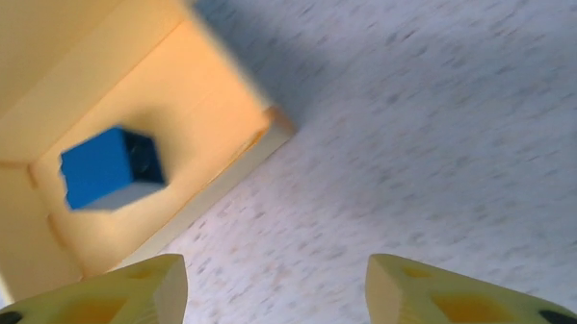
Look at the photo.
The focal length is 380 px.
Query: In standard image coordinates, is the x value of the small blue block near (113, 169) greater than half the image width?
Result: No
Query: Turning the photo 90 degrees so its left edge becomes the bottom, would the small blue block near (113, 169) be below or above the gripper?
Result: Below
